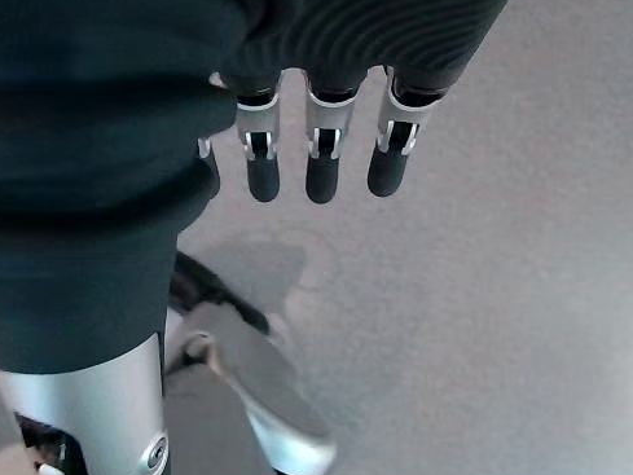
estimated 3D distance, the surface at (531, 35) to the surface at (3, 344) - 76.5 centimetres
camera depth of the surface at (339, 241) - 56.5 centimetres
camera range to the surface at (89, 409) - 7.9 centimetres
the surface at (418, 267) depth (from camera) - 57.4 centimetres
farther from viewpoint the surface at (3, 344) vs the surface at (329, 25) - The surface at (329, 25)
